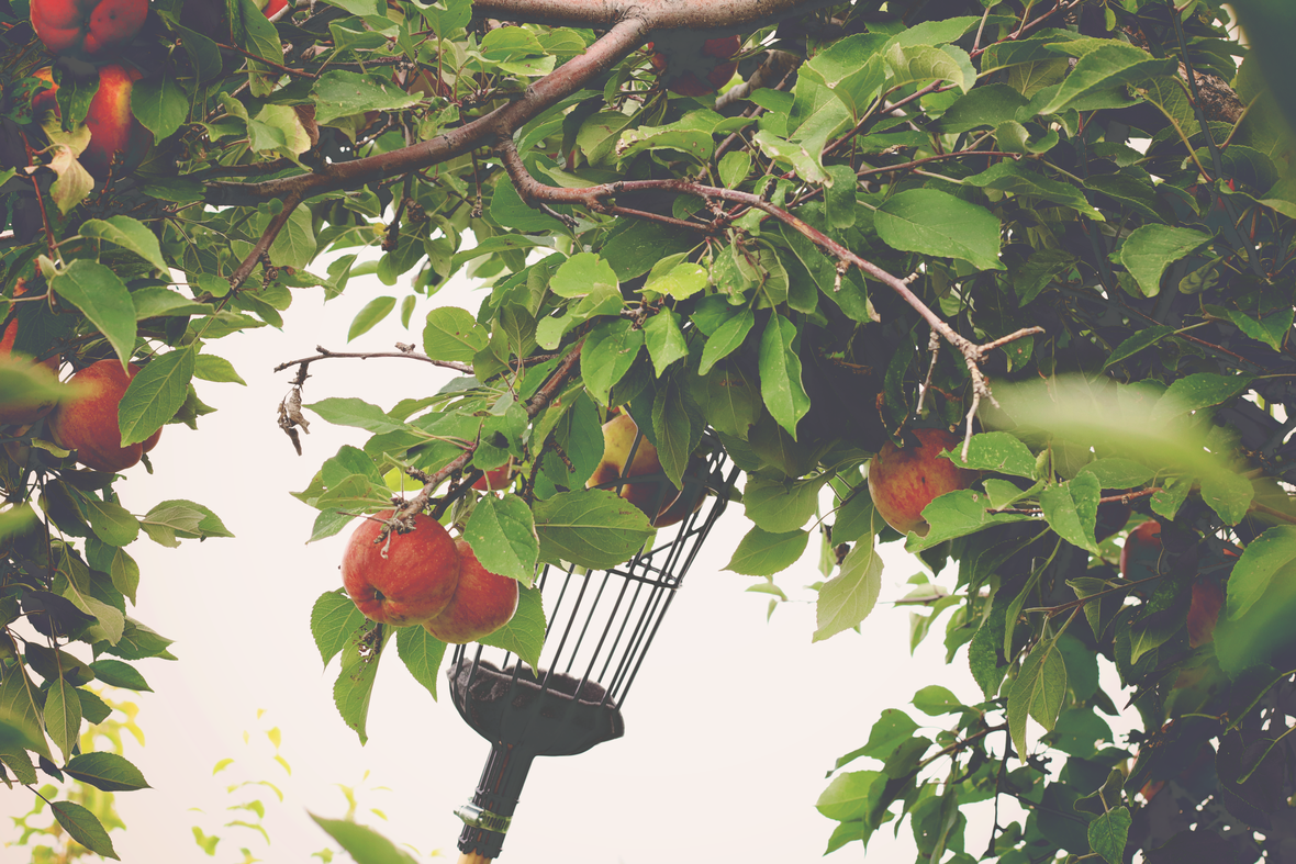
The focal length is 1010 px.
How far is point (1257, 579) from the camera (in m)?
0.531
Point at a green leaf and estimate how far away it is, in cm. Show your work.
Position in the image: (1106, 74)
Edge pixels: (1039, 112), (1173, 58)
Size in the image = sqrt((1173 - 1039)**2 + (112 - 58)**2) = 144 px
True size ~ 8.1 cm
Depth = focal length * true size / size in the image = 1010 * 8.1 / 144 = 56.8 cm
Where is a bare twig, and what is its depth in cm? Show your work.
Position in the image: (368, 355)
Edge pixels: (280, 362), (472, 368)
Size in the image = sqrt((472 - 280)**2 + (368 - 362)**2) = 192 px
True size ~ 14.1 cm
Depth = focal length * true size / size in the image = 1010 * 14.1 / 192 = 74.2 cm
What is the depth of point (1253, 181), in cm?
62.6
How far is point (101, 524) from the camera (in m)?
0.726
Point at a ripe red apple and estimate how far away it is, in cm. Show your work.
Position in the image: (401, 570)
Edge pixels: (343, 573), (459, 569)
Size in the image = sqrt((459 - 343)**2 + (573 - 569)**2) = 116 px
True size ~ 7.3 cm
Depth = focal length * true size / size in the image = 1010 * 7.3 / 116 = 63.6 cm
